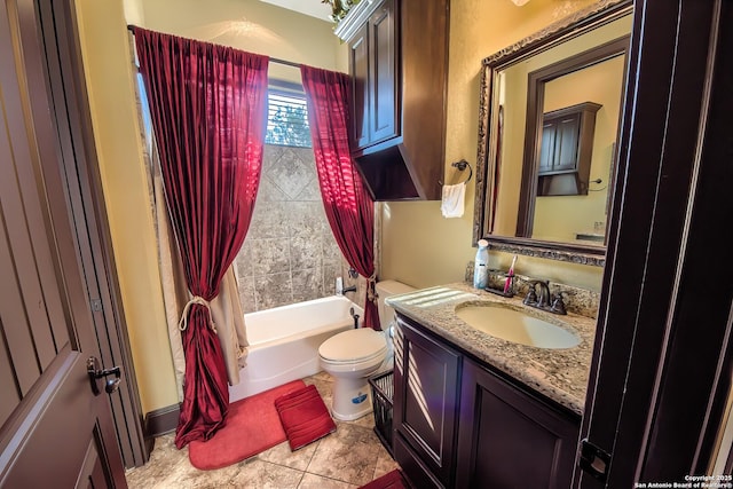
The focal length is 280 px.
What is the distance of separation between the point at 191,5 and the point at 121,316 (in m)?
2.05

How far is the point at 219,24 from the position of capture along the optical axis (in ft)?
6.49

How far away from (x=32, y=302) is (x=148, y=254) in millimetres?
1149

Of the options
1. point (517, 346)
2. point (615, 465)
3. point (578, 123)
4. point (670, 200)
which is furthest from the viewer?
point (578, 123)

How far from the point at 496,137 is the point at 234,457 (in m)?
2.25

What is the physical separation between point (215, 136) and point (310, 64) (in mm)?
1159

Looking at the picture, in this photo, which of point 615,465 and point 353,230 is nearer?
point 615,465

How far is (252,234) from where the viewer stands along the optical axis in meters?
2.52

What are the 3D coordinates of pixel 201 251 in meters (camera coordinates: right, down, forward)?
(-0.98, 0.04, 1.66)

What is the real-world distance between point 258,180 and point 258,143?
0.75ft

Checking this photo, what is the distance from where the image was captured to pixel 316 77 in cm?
193

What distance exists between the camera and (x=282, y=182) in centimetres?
258

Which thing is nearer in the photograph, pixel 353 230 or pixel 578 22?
pixel 578 22

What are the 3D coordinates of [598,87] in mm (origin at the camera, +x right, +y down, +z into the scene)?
(880, -595, 1062)

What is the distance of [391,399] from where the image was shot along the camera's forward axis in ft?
5.26

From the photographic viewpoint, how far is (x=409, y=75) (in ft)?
4.82

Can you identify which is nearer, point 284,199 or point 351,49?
point 351,49

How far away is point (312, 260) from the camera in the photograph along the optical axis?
280 centimetres

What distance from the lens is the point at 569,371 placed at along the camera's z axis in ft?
2.53

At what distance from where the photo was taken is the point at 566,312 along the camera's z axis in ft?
3.84

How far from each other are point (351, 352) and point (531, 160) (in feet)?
4.94

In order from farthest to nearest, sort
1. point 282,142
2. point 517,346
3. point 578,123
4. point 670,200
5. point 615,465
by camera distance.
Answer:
point 282,142 > point 578,123 > point 517,346 > point 615,465 > point 670,200

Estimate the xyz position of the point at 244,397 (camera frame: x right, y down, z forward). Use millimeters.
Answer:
(-899, 1132, 2062)
